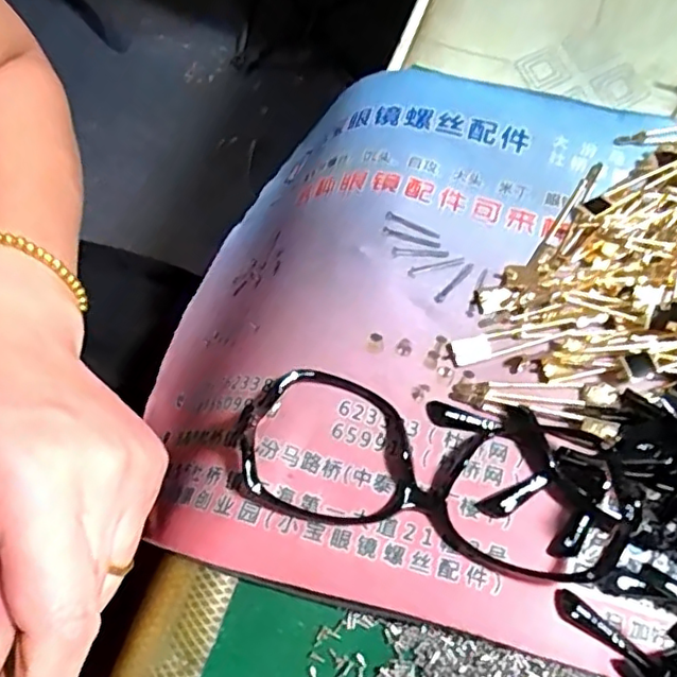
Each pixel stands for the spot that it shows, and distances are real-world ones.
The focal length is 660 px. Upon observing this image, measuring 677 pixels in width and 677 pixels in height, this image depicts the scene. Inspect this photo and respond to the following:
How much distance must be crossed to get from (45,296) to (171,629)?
13.4cm

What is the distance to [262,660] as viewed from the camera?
23.8 cm

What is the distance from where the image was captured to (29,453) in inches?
7.18

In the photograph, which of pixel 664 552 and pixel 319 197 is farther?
pixel 319 197

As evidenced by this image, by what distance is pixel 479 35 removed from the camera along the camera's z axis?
35.4 centimetres

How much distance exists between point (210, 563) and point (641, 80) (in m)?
0.308

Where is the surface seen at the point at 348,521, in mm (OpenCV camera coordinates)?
(4, 70, 252)

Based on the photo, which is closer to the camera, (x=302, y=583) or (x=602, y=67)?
(x=302, y=583)

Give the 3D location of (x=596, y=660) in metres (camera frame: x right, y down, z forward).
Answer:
(0.090, 0.112, 0.226)

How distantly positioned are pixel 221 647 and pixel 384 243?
17.4 centimetres

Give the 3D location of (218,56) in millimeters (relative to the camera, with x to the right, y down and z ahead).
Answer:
(-240, -562, 1321)

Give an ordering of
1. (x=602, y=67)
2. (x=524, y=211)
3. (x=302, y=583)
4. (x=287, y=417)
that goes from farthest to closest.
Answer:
(x=602, y=67) → (x=524, y=211) → (x=287, y=417) → (x=302, y=583)

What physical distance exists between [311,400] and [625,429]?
4.93 inches

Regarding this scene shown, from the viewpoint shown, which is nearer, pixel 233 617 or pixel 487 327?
pixel 233 617

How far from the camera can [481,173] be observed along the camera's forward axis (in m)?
0.307

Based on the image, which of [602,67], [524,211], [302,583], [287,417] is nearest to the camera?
[302,583]

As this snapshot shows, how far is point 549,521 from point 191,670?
5.66 inches

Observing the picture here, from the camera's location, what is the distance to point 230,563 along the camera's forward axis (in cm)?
24.2

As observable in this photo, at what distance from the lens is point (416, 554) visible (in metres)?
0.246

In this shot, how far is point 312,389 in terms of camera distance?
271 mm

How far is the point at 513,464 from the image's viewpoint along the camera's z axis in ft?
0.852

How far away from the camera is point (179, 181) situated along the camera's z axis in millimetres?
1254

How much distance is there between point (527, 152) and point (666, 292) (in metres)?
0.094
